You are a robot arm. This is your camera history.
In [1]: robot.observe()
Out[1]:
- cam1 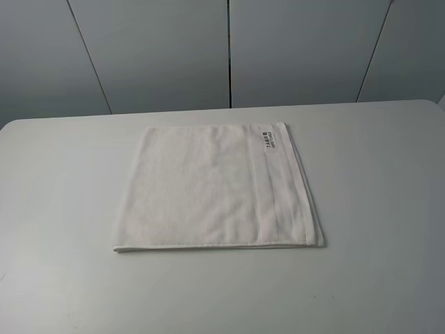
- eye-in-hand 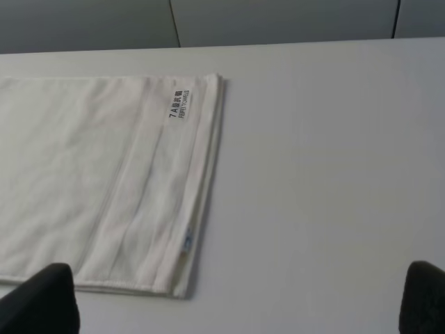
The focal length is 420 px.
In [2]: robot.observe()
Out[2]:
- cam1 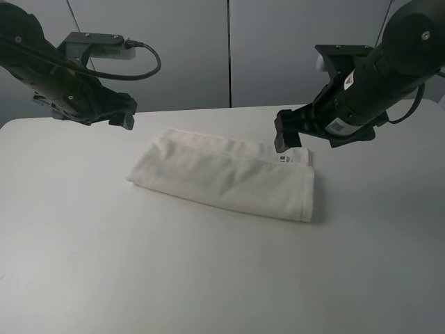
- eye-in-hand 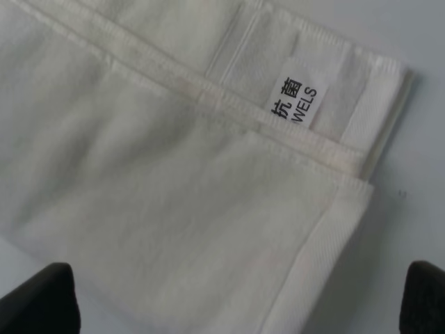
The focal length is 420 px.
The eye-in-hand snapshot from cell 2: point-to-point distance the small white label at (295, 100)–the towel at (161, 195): 100 mm
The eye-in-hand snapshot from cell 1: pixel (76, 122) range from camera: 576 mm
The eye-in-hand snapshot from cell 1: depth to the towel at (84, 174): 514 mm
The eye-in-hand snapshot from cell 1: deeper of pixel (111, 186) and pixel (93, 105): Pixel (93, 105)
